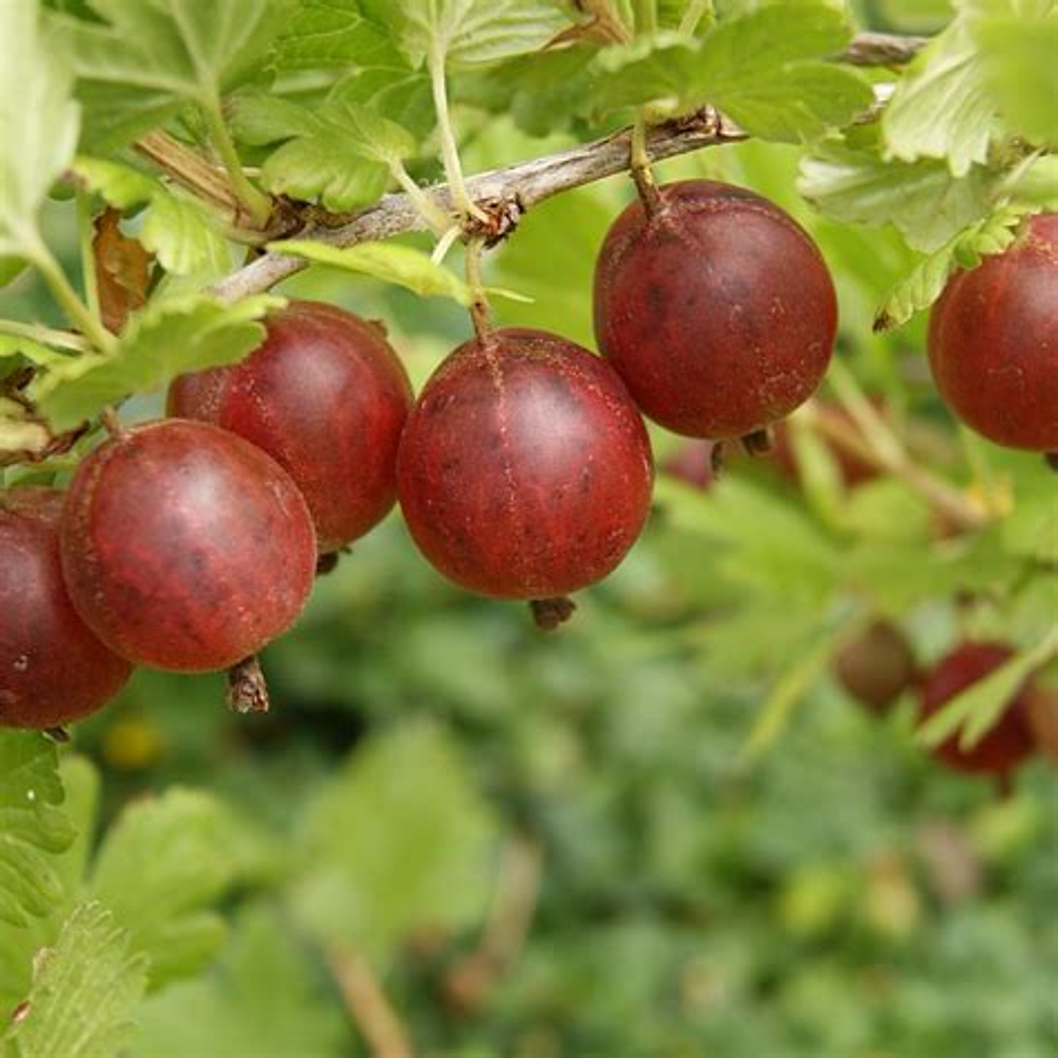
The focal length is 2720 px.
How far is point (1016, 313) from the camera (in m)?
0.210
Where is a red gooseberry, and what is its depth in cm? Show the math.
Position in the image: (525, 467)
Edges: (514, 329), (534, 599)
Size in pixels = √((534 − 514)² + (599 − 329)²) = 271 px
Physical size ≈ 2.0 cm
Distance = focal length × physical size ÷ size in pixels = 2720 × 2.0 ÷ 271 = 20.1 cm
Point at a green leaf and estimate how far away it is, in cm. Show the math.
Position in the image: (152, 353)
Edges: (39, 405), (280, 300)
Size in pixels = √((280 − 39)² + (405 − 300)²) = 263 px
Physical size ≈ 1.8 cm
Distance = focal length × physical size ÷ size in pixels = 2720 × 1.8 ÷ 263 = 18.6 cm
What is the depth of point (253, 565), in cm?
19.2
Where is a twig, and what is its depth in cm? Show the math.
Position in the image: (534, 175)
Edges: (213, 289), (922, 41)
Size in pixels = √((922 − 213)² + (289 − 41)²) = 751 px
Physical size ≈ 5.9 cm
Distance = focal length × physical size ÷ size in pixels = 2720 × 5.9 ÷ 751 = 21.4 cm
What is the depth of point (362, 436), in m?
0.206
